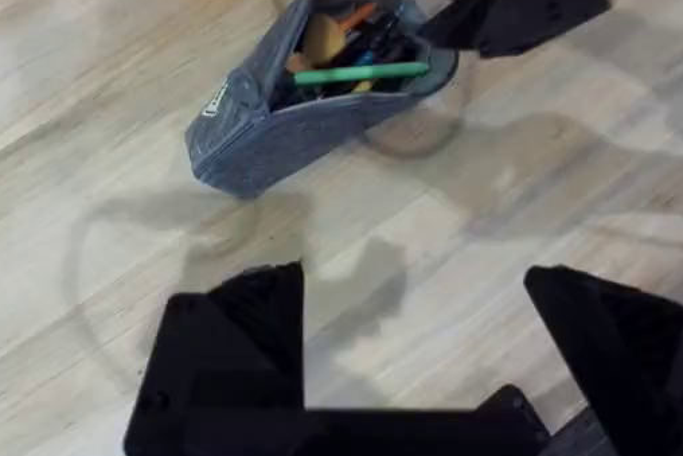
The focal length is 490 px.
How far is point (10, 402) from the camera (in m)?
0.395
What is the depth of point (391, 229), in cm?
44.8
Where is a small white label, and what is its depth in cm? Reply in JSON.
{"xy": [210, 110], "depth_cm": 37.9}
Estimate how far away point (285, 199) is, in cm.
43.2
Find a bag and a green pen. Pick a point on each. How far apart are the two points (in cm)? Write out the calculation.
Bag: pixel (256, 140), depth ≈ 35.0 cm
Green pen: pixel (398, 70), depth ≈ 39.6 cm
Difference in the image plane ≈ 12.9 cm
Depth difference = 39.6 − 35.0 = 4.6 cm
Straight-line distance = √(difference in the image plane² + depth difference²) = √(12.9² + 4.6²) = 13.7 cm
